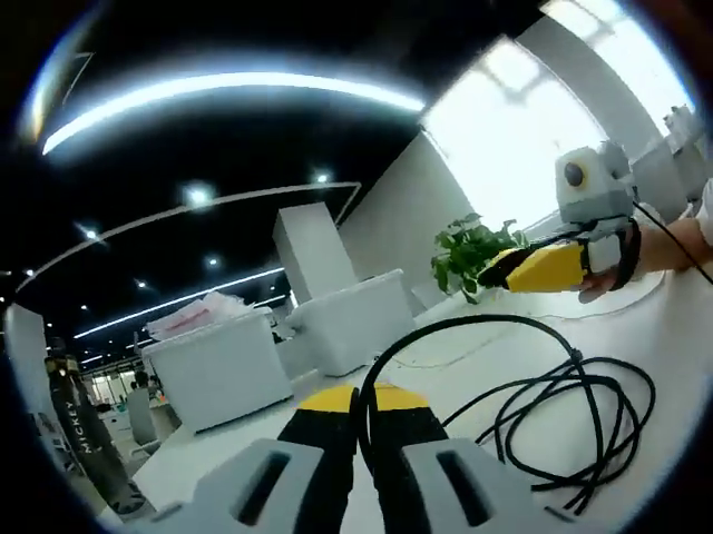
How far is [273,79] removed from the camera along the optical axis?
1.159m

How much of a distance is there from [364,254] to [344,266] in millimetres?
1165

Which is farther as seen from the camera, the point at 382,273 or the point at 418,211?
the point at 382,273

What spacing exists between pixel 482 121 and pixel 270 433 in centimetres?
293.6

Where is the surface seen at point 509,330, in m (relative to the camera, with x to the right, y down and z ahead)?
(0.281, 0.115, 0.382)

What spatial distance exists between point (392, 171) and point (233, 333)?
10.712 feet

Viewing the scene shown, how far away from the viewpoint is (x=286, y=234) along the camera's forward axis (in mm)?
3057

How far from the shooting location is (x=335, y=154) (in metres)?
2.793

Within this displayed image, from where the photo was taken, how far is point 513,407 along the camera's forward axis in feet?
0.573

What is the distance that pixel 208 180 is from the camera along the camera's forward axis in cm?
217.0

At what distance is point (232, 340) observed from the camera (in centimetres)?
54.6

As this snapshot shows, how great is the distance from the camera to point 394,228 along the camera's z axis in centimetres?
353.6

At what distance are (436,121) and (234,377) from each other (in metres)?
3.140

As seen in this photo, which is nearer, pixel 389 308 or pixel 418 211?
pixel 389 308

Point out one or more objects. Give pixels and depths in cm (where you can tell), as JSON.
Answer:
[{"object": "white desktop", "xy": [668, 334]}, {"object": "potted green plant", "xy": [474, 249], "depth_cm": 79.5}, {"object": "black data cable", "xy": [579, 401]}]

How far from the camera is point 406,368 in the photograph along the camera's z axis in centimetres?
49.3

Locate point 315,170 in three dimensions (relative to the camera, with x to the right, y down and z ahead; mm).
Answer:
(-661, -1371, 2952)

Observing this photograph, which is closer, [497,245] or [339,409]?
[339,409]
